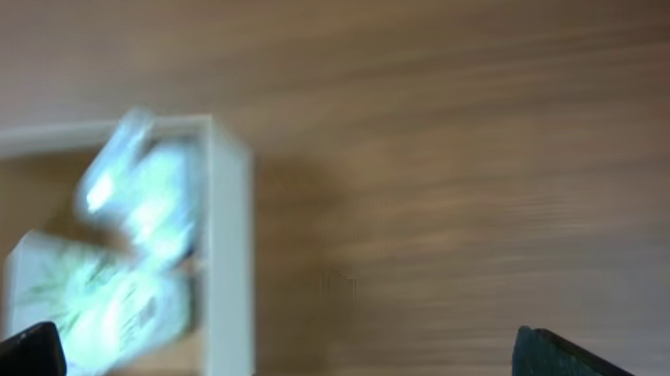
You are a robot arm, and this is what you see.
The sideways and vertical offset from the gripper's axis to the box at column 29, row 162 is 22.5 cm left and 8.0 cm down.
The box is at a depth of 38.5 cm.
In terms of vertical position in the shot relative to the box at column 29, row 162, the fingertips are further down.
